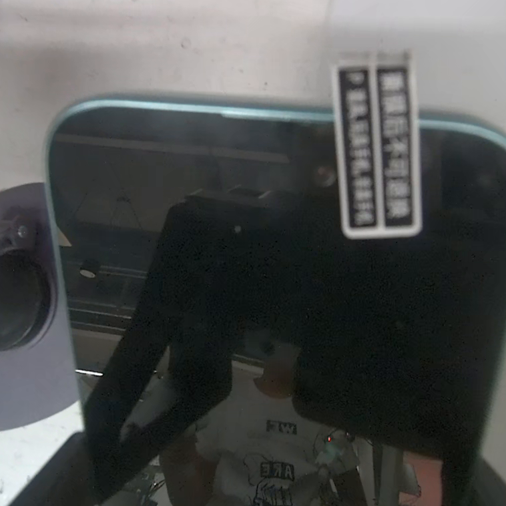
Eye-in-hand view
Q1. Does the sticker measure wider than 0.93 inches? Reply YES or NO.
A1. NO

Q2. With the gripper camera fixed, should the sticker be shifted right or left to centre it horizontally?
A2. left

